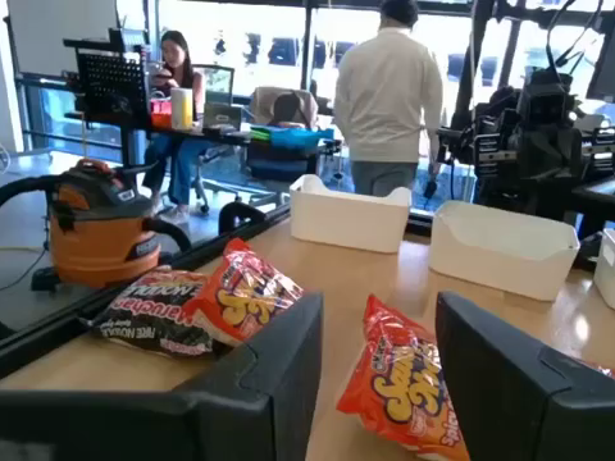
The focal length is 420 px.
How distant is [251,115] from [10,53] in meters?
2.615

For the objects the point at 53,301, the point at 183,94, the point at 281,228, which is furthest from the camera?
the point at 183,94

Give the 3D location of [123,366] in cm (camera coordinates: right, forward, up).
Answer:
(-15.5, 36.1, -11.6)

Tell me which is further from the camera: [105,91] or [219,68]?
[219,68]

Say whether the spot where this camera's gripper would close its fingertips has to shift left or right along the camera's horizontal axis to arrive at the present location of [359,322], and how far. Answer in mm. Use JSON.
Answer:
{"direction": "right", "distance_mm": 40}

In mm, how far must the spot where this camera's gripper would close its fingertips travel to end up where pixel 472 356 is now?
32

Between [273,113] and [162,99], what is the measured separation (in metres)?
0.588

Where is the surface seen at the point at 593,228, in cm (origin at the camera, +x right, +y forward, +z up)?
(69.4, 94.8, 0.5)

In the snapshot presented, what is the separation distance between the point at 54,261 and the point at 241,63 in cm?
215.6

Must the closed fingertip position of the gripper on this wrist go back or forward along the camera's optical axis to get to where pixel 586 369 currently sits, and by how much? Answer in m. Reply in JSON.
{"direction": "back", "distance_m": 0.046}

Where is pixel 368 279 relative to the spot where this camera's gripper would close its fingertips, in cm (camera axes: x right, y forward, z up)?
(6.5, 44.9, -4.6)

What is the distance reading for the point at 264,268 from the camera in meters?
0.420

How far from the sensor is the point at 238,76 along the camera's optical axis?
344.8cm

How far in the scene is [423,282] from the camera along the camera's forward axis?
0.566m

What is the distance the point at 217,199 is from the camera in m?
3.588

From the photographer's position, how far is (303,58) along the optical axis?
328.2 centimetres

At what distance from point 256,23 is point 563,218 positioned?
2.990 metres

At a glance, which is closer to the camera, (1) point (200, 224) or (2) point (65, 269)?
(2) point (65, 269)

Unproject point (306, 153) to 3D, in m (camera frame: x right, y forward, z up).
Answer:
(0.001, 2.060, 0.382)

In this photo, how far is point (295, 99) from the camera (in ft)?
7.629

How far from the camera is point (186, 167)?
296.7cm

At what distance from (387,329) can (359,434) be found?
0.084 metres

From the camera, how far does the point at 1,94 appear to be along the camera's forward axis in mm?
3689

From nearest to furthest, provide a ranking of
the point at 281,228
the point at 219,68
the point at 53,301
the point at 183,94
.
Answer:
the point at 281,228, the point at 53,301, the point at 183,94, the point at 219,68

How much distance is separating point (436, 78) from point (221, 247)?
1.423 metres

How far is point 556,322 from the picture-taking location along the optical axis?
489 millimetres

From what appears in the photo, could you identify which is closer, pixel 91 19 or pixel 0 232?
pixel 0 232
